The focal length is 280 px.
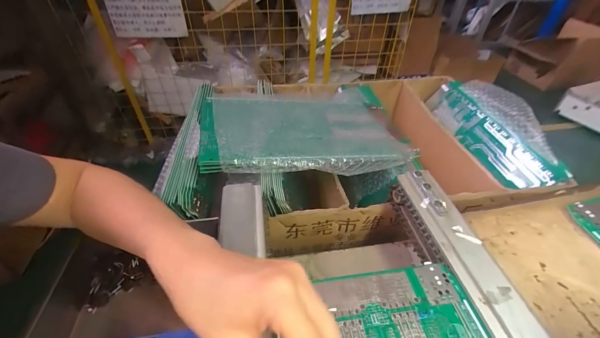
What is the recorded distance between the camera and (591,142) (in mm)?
1651

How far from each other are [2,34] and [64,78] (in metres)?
0.321

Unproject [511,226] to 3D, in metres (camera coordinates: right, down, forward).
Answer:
(0.256, 0.069, 0.333)

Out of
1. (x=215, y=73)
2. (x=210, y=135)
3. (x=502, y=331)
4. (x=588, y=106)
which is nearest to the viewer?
(x=502, y=331)

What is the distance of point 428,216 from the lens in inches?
13.11

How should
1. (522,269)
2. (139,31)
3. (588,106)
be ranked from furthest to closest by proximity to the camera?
(588,106)
(139,31)
(522,269)

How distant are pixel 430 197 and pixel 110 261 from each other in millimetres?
392

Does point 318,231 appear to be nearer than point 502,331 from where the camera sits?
No

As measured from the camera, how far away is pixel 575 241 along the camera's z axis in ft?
1.024

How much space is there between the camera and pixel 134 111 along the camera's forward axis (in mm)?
1470

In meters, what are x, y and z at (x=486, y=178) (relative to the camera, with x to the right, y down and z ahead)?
(0.308, 0.016, 0.457)

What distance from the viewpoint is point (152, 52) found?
4.314 ft

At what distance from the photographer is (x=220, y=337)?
15.6 centimetres

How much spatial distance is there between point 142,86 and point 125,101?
122 mm

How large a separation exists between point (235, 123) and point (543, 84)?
242.2 cm

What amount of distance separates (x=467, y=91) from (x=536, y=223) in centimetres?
40.1

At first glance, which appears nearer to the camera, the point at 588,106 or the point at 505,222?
the point at 505,222

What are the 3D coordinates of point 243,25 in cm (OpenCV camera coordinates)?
(-26.0, -66.4, 127.6)

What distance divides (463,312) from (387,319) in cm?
7.3

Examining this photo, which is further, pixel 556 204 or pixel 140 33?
pixel 140 33

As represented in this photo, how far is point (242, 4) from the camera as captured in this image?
3.981 feet

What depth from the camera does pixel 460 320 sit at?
251mm

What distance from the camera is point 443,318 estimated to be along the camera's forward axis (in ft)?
0.827
